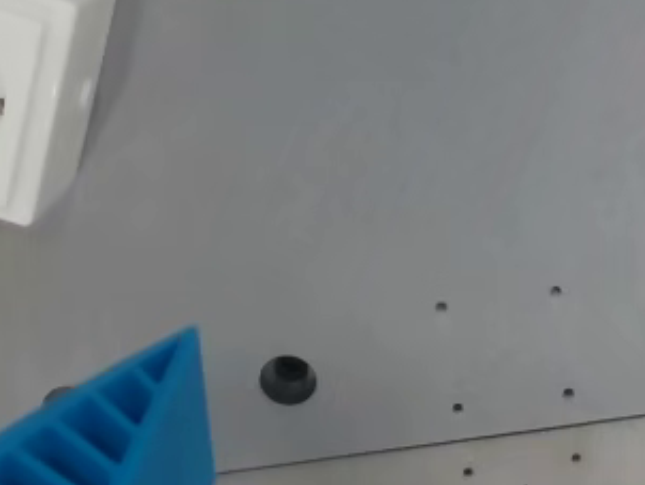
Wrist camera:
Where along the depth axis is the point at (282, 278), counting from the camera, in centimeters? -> 40.1
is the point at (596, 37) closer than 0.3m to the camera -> No
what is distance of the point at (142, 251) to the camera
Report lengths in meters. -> 0.401
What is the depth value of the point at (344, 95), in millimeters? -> 379
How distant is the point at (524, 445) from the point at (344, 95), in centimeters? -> 12.9
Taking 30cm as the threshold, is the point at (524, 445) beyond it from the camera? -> Yes
